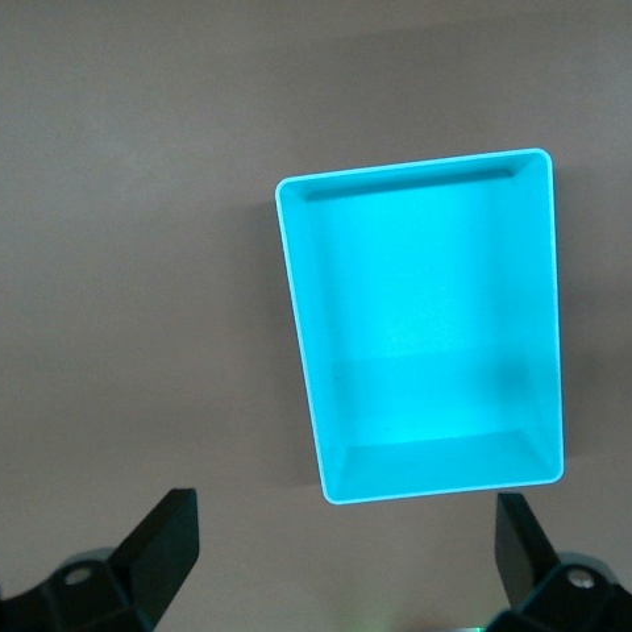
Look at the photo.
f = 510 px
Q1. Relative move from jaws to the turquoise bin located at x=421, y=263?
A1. Right 54 mm, up 73 mm, forward 393 mm.

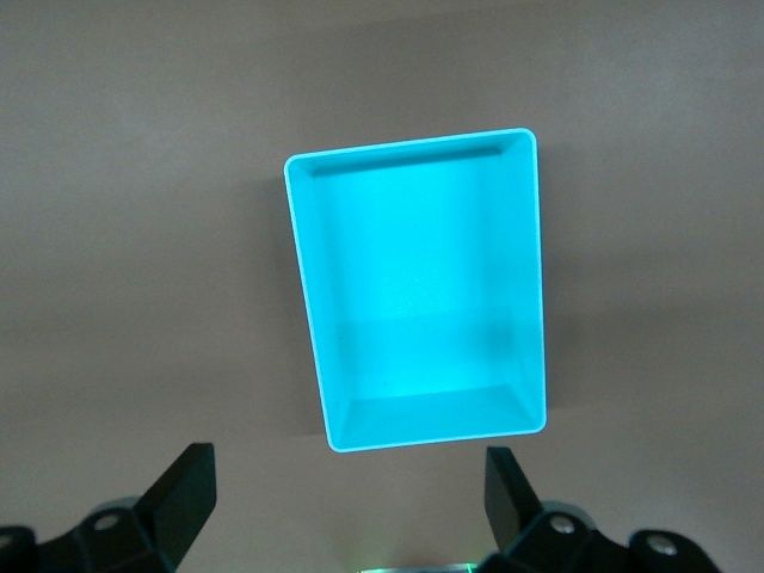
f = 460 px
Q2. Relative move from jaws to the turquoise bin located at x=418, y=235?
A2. Right 54 mm, up 77 mm, forward 392 mm.

